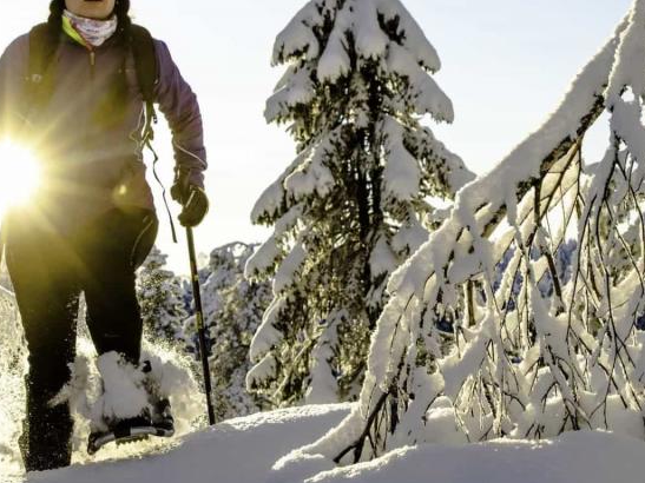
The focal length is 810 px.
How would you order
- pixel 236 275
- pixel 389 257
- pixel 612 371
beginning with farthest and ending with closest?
pixel 236 275, pixel 389 257, pixel 612 371

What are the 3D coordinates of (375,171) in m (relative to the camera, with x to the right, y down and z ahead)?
(0.93, -1.23, 14.00)

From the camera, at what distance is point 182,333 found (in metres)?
30.5

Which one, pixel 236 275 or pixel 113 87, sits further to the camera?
pixel 236 275

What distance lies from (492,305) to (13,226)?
8.29 feet

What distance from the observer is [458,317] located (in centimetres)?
268

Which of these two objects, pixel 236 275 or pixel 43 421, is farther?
pixel 236 275

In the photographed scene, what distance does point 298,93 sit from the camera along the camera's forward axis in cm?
1381

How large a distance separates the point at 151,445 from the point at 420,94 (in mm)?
10624

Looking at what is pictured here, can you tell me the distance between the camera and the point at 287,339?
1468cm

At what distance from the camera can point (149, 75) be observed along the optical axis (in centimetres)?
411

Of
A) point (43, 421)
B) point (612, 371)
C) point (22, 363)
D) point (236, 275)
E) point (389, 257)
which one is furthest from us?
point (236, 275)

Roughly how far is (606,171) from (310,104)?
11797 millimetres

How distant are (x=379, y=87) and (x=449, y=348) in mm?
11469

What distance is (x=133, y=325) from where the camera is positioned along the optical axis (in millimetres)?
3992

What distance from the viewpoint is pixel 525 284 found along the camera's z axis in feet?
8.67

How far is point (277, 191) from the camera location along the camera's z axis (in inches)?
559

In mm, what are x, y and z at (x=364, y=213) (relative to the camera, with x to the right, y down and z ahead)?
(754, -492, 14200)

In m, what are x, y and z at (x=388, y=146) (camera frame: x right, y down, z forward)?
(1.13, -1.63, 13.72)

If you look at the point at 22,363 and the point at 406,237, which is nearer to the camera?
the point at 22,363

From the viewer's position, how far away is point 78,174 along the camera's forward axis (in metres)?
3.99

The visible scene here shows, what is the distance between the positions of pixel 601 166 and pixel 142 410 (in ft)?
7.70

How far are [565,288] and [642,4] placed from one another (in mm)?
911
